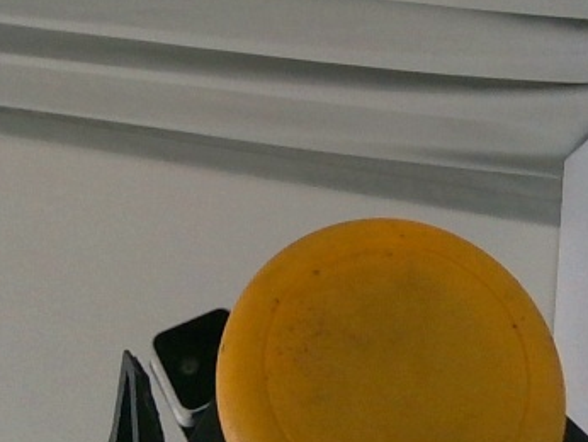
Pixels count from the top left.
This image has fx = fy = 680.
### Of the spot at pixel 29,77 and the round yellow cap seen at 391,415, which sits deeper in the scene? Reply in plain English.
Of the spot at pixel 29,77 and the round yellow cap seen at 391,415, the one farther from the camera is the spot at pixel 29,77.

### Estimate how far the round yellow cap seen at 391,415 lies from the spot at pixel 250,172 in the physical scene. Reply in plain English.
In the real scene, the spot at pixel 250,172 and the round yellow cap seen at 391,415 are separated by 33.8in, point to point.

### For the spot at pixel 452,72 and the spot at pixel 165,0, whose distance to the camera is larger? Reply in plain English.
Of the two, the spot at pixel 452,72 and the spot at pixel 165,0, the farther is the spot at pixel 452,72.

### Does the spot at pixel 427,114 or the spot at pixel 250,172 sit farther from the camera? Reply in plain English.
Between the spot at pixel 427,114 and the spot at pixel 250,172, the greater distance from the camera belongs to the spot at pixel 250,172.

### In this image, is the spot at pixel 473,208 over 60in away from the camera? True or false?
false

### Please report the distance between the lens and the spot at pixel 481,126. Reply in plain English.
The photo places the spot at pixel 481,126 at a depth of 31.1in.

